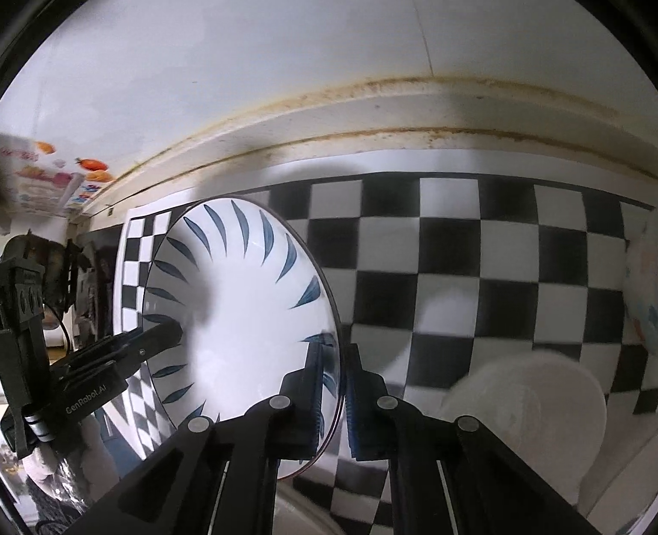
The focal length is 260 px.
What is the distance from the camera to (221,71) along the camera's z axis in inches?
5.36

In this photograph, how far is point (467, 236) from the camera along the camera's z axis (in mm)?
156

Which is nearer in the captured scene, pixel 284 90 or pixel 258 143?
pixel 284 90

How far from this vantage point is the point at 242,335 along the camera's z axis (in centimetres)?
16.8

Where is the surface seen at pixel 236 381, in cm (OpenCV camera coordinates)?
(-6.7, 8.1, 16.9)

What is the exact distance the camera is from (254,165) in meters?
0.240

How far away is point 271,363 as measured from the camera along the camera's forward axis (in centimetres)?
15.5

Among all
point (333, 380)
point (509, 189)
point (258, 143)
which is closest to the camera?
point (333, 380)

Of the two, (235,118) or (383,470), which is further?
(235,118)

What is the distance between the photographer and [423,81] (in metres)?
0.132

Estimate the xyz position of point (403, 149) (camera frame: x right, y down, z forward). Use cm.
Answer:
(5.5, -8.9, 17.8)

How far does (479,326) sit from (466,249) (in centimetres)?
5.1

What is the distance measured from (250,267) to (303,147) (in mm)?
123

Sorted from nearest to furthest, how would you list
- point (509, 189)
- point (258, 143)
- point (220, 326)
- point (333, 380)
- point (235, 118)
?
point (333, 380) → point (509, 189) → point (220, 326) → point (235, 118) → point (258, 143)

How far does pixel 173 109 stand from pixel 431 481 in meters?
0.284

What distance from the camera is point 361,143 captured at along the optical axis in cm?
19.3

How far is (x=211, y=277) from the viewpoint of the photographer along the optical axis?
176 millimetres

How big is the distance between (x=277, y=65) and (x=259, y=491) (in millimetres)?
206

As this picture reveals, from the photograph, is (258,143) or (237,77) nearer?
(237,77)

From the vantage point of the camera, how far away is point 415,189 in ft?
0.567

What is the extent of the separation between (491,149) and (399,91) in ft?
0.252

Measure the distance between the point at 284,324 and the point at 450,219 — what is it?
0.126 m

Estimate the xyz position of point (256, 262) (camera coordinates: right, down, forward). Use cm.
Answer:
(-4.3, -0.3, 15.4)
